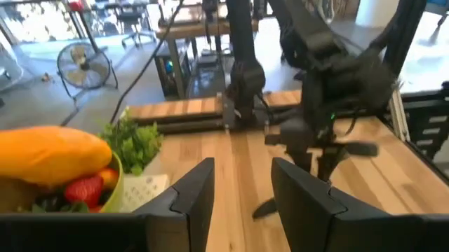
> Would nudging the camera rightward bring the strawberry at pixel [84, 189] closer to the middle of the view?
No.
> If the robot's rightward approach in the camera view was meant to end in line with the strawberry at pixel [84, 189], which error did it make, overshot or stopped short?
Overshot.
